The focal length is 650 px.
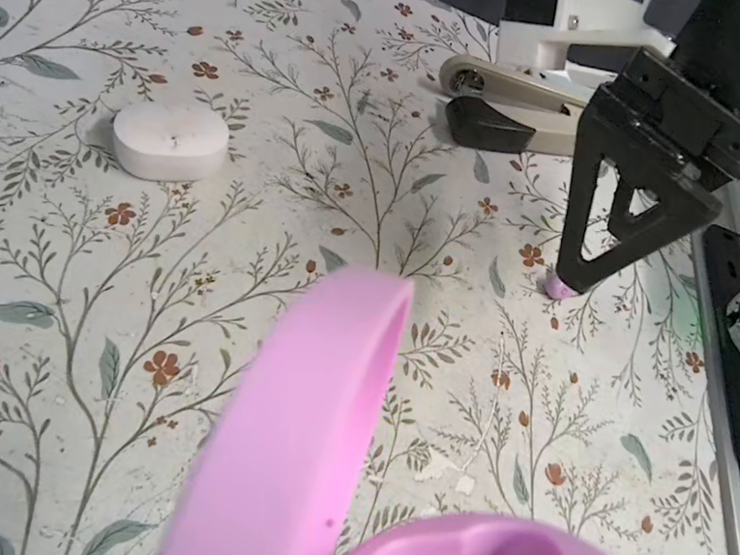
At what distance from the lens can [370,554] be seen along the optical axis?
7.9cm

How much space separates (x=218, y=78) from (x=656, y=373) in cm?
34.7

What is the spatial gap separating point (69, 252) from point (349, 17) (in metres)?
0.290

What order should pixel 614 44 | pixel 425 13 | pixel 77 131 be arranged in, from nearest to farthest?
pixel 614 44 → pixel 77 131 → pixel 425 13

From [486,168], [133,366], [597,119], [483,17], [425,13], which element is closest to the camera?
[597,119]

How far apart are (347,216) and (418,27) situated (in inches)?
8.82

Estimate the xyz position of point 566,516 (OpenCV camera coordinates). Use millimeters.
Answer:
(106, 118, 340)

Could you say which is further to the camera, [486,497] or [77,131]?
[77,131]

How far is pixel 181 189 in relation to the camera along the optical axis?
1.299 ft

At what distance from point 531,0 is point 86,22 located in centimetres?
30.7

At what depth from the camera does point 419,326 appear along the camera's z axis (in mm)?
383

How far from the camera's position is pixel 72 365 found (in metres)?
0.327

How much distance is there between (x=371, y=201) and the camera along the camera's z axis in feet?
1.404

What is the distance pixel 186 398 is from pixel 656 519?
25.6 cm

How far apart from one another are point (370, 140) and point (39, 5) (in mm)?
226

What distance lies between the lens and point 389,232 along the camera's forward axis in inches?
16.44

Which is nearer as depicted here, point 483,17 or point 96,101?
point 96,101

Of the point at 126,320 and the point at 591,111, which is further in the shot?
the point at 126,320

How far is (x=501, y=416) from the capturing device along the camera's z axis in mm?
364

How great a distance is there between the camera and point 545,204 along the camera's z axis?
1.545ft

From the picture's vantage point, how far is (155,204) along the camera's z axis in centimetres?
38.7

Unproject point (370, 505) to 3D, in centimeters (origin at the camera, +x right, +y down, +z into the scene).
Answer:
(0.4, 10.0, 32.0)

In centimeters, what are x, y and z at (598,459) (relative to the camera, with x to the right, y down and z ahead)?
(13.2, 9.7, 36.3)
